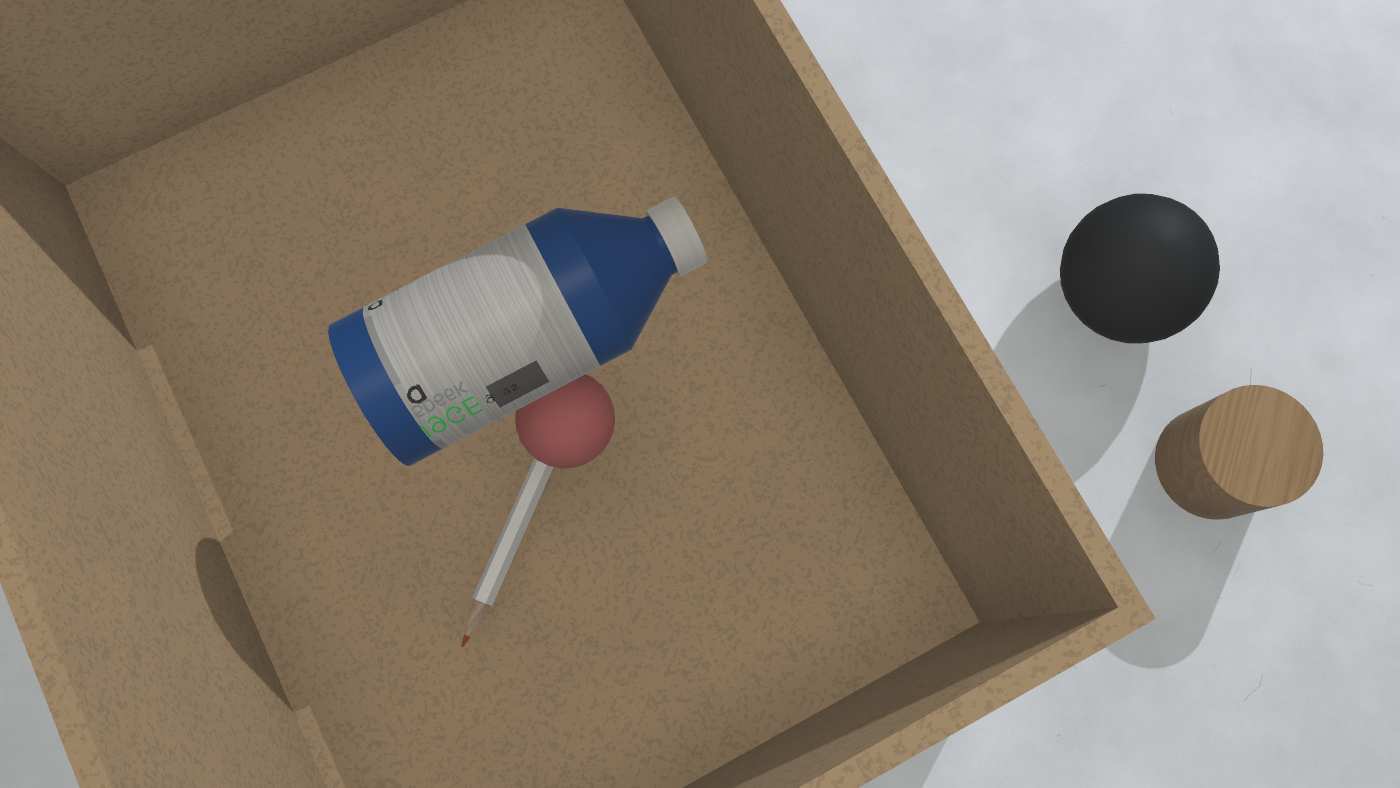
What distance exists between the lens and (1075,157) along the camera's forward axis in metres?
0.553

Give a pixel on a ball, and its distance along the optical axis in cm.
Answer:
[568,424], 46.7 cm

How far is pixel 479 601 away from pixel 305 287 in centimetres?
17.2

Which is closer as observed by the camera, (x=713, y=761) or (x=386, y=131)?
(x=713, y=761)

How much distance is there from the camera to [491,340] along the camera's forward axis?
42.4cm

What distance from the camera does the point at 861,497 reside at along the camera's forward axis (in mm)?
511

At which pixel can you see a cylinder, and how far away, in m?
(1239, 453), 0.472 m

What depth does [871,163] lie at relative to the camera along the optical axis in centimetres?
36.8

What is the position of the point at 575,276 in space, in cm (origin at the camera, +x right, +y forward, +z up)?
(-4.7, 42.6, 4.5)

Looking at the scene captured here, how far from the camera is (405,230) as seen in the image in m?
0.539

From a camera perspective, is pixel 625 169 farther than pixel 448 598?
Yes

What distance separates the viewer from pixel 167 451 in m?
0.499

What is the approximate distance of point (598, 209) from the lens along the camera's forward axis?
542 millimetres

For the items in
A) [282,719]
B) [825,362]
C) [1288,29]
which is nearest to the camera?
[282,719]

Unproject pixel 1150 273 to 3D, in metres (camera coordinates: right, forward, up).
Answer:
(0.189, 0.472, 0.051)

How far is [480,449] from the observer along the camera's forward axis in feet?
1.691

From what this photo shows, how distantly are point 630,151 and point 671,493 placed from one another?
16.9 cm

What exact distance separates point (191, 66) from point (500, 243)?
192mm

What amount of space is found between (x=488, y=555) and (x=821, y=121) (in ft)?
0.814
